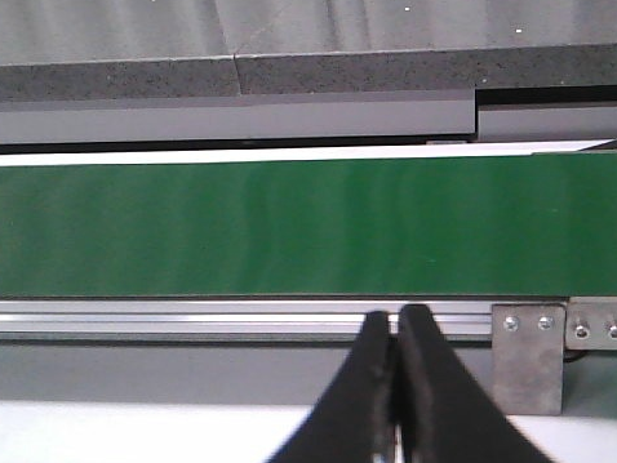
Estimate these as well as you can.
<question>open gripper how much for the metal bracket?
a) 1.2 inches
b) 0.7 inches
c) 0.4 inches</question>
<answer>a</answer>
